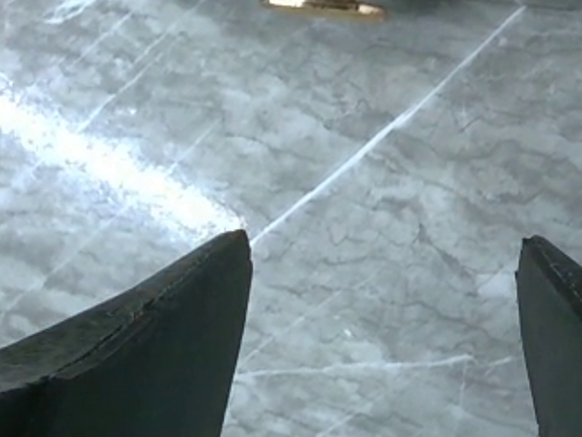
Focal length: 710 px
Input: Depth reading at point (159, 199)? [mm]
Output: 279
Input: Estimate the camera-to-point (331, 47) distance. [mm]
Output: 254
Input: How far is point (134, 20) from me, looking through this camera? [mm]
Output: 269
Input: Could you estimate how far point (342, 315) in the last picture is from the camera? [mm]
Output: 270
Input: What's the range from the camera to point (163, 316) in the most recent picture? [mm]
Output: 105
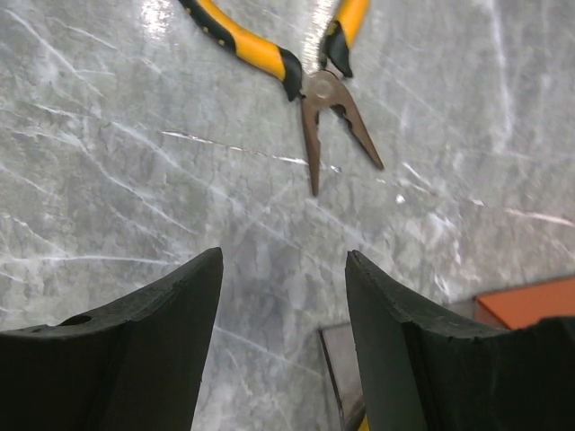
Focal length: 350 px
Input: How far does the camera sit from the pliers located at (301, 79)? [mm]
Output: 184
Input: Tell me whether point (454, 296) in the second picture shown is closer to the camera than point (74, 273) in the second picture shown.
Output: no
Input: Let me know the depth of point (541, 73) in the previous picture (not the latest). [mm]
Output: 238
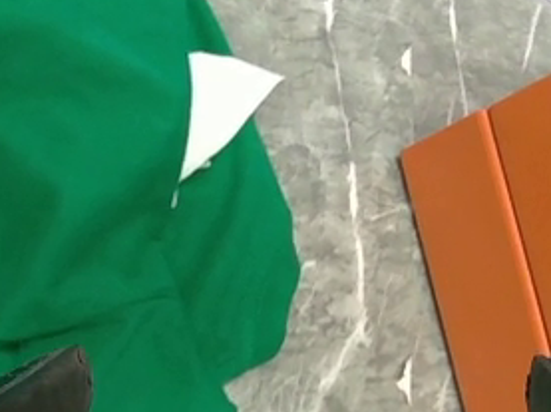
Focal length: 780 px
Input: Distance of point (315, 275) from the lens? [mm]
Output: 409
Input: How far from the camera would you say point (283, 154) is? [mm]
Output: 420
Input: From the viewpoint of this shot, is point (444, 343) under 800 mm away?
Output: yes
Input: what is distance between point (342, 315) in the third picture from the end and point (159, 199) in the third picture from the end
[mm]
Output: 81
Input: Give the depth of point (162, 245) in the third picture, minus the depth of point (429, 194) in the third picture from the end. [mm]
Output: 98
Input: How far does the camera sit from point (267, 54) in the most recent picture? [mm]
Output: 432
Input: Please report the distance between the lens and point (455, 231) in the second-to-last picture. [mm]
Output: 238
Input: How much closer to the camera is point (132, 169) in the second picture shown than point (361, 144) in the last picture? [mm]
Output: 252
